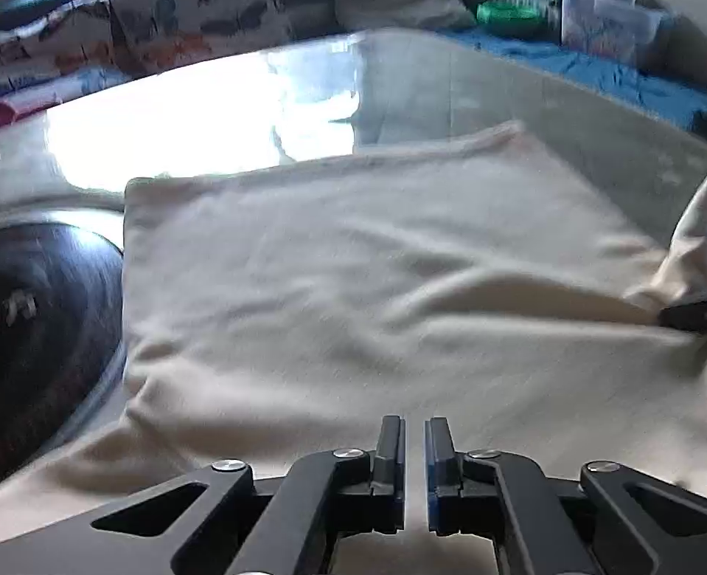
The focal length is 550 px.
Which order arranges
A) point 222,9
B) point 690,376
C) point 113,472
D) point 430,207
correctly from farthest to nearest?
point 222,9 > point 430,207 > point 690,376 > point 113,472

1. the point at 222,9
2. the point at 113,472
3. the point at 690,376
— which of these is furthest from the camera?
the point at 222,9

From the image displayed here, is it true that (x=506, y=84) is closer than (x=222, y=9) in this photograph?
Yes

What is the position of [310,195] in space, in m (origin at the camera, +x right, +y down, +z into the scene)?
(-0.026, -0.054, 0.319)

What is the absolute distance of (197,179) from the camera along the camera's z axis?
33.8 cm

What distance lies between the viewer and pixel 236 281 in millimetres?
257

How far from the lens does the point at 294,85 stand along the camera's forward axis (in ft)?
1.651

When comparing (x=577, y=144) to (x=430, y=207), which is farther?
(x=577, y=144)

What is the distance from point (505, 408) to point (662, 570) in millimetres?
138

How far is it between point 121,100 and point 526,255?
1.423ft

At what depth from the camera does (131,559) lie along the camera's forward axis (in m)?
0.064

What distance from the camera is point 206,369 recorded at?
212 mm

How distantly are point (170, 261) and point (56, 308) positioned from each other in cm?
6.7

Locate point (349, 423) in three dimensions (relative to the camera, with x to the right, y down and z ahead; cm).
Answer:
(-0.2, 4.8, 18.8)

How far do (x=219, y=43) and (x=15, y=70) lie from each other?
0.697 meters

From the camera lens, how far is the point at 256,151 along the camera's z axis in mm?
378

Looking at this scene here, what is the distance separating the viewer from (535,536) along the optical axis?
0.069 meters

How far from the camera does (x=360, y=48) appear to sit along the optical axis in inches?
24.46

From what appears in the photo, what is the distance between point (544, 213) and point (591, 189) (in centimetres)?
6.4

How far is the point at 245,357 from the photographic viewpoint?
0.217 m

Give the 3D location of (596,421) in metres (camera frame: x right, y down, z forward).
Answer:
(0.090, 0.050, 0.186)

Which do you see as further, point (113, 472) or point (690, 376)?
point (690, 376)

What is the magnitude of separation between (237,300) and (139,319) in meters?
0.047
